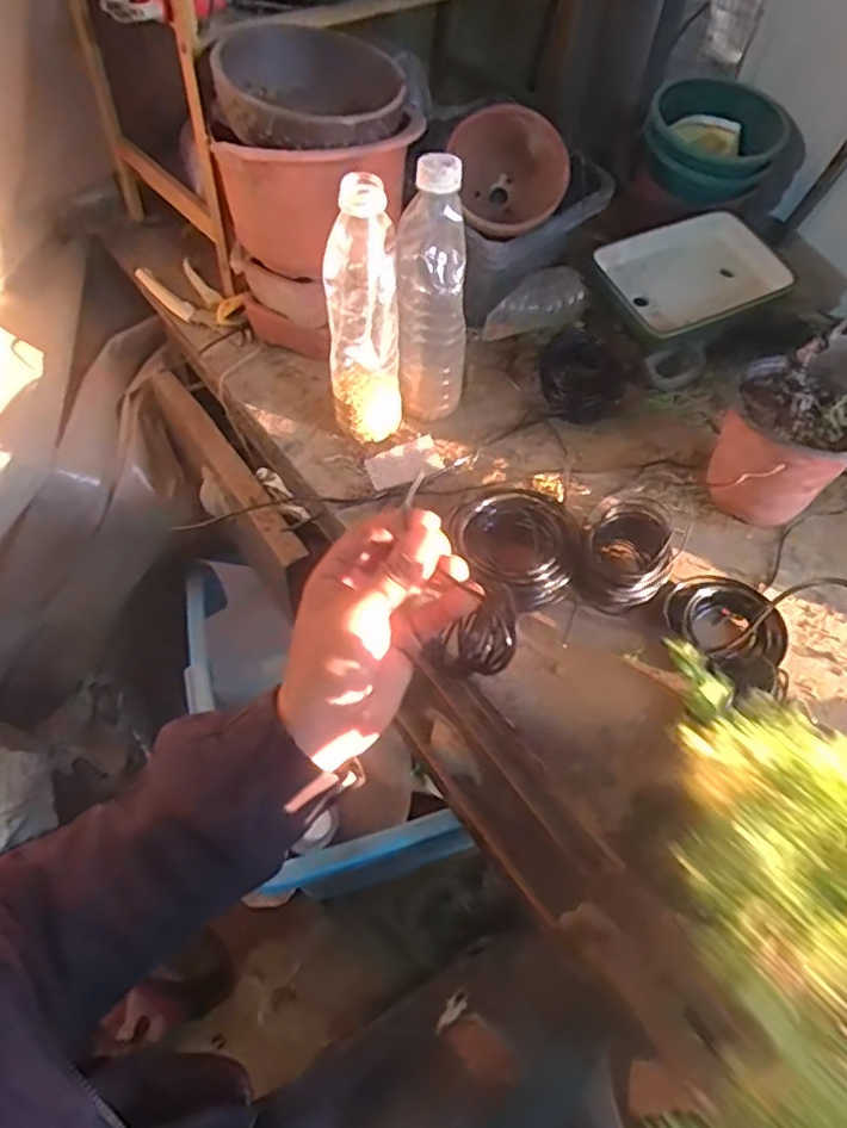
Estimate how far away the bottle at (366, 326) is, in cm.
54.1
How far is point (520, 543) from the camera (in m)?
0.516
